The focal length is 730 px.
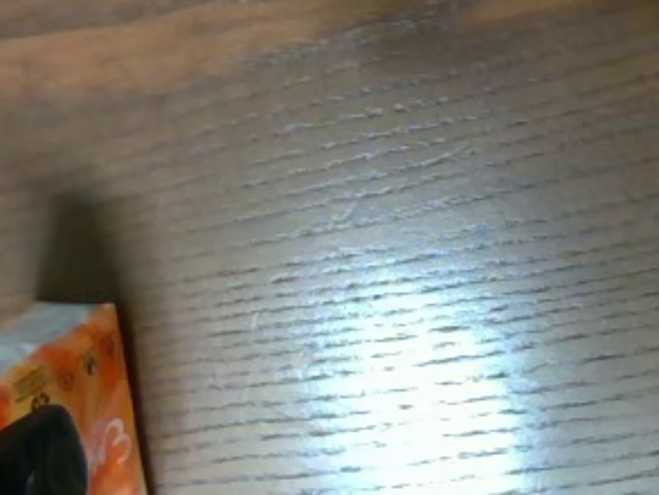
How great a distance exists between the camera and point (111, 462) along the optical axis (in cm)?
19.2

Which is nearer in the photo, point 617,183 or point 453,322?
point 617,183

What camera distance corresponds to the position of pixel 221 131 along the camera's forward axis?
0.172 metres

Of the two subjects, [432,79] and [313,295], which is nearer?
[432,79]

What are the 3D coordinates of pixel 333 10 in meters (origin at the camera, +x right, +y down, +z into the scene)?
(0.001, -0.051, 0.155)

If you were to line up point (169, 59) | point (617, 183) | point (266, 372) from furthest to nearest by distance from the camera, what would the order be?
1. point (266, 372)
2. point (169, 59)
3. point (617, 183)

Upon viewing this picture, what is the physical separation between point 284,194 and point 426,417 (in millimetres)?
64

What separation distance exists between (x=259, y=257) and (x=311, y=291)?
15mm

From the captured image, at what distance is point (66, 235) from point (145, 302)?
26 mm

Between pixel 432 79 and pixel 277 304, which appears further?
pixel 277 304

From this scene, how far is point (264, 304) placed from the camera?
0.603 ft

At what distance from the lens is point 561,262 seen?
0.158 m

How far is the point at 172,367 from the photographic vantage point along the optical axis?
0.198 m

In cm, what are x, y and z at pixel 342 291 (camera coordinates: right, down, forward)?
(0.4, 1.0, 17.6)

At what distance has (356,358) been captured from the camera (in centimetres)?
18.1

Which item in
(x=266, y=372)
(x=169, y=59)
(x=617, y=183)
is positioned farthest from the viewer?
(x=266, y=372)

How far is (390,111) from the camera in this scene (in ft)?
0.520

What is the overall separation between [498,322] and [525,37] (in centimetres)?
6.5

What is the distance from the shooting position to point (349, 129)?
0.534ft

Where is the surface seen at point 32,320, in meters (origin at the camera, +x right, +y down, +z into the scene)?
(-0.070, 0.017, 0.189)

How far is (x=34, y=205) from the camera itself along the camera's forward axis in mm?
193

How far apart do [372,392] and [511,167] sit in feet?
0.218

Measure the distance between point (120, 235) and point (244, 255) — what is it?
3.2 cm
